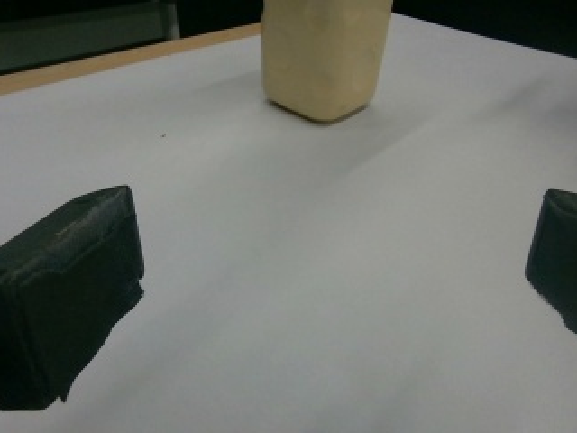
**Along the camera's depth axis, how much farther is the point at (157, 183) than the point at (282, 302)?
(A) 8.7 inches
(B) 1.4 inches
(C) 2.6 inches
(D) 4.8 inches**
(C) 2.6 inches

**Along the camera's depth axis, how much farther is the point at (13, 157) than the point at (87, 336)?
(A) 13.4 inches
(B) 7.5 inches
(C) 4.2 inches
(D) 2.3 inches**
(B) 7.5 inches

**Along the camera's depth axis, how much farther is the point at (383, 109) than the point at (293, 141)?
(A) 2.1 inches
(B) 3.6 inches**
(A) 2.1 inches

**Report the depth value at the point at (219, 130).
(A) 5.9 inches
(B) 2.9 inches
(C) 12.0 inches
(D) 1.4 inches**
(C) 12.0 inches

**Could you work out the distance between the point at (293, 141) and the point at (383, 109)?
(A) 4.2 inches
(B) 1.1 inches
(C) 2.2 inches**
(A) 4.2 inches

